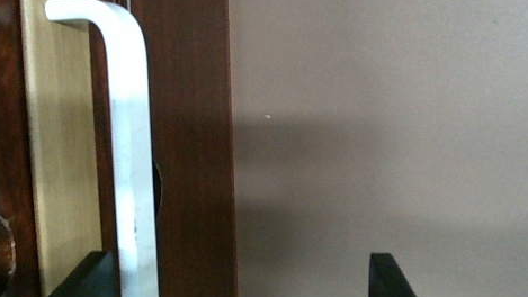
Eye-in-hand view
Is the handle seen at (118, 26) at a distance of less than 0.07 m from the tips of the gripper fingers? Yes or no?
no
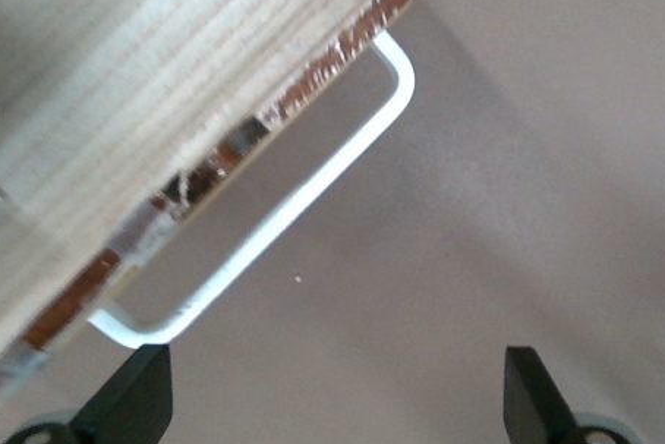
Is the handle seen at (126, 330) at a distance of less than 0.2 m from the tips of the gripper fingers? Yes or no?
yes
